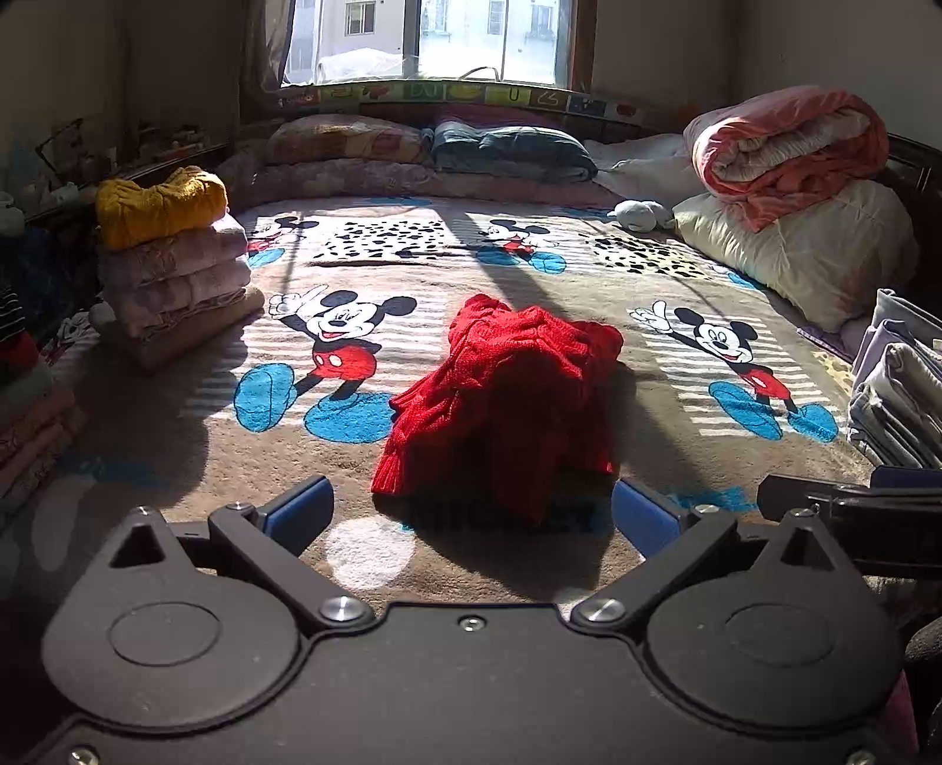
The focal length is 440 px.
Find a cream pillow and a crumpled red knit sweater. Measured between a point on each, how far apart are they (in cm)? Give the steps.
Cream pillow: pixel (807, 248), depth ≈ 72.7 cm
Crumpled red knit sweater: pixel (507, 401), depth ≈ 38.4 cm
Offset across the image ≈ 77.3 cm
Depth offset = 72.7 - 38.4 = 34.3 cm
Straight-line distance = √(offset across the image² + depth offset²) = √(77.3² + 34.3²) = 84.6 cm
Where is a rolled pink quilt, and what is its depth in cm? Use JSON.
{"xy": [789, 147], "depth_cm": 75.6}
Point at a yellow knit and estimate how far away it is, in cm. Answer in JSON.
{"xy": [158, 206], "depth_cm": 42.3}
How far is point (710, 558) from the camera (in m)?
0.074
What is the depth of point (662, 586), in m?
0.065
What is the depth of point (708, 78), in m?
1.476
